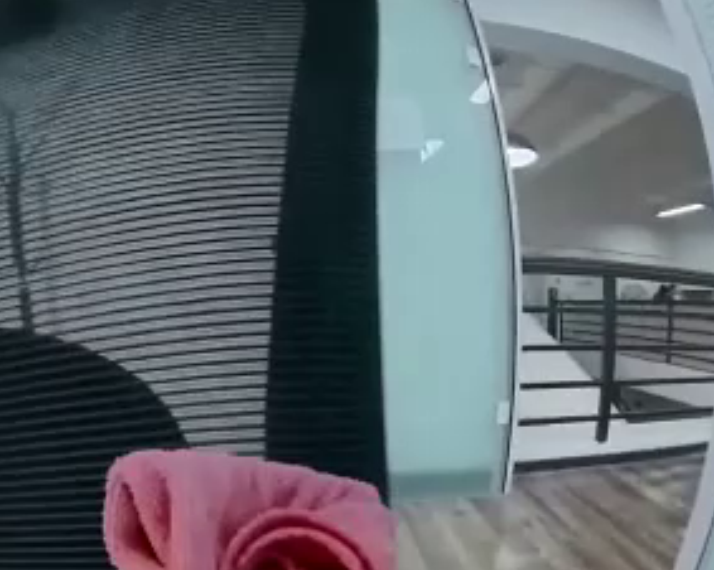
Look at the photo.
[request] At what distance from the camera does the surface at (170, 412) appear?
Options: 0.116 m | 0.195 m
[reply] 0.116 m
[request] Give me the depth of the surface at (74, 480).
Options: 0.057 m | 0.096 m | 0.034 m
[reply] 0.096 m
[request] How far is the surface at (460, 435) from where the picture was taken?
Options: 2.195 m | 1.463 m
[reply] 1.463 m
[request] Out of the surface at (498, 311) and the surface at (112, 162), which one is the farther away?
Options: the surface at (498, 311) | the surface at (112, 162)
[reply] the surface at (498, 311)
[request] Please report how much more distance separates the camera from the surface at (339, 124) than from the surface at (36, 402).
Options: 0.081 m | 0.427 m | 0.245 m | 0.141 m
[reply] 0.081 m
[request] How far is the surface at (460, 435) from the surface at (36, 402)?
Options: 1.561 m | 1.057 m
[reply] 1.561 m
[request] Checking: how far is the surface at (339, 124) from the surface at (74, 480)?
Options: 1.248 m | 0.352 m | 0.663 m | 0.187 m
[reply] 0.187 m
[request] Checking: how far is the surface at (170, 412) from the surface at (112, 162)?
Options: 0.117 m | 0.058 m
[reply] 0.117 m
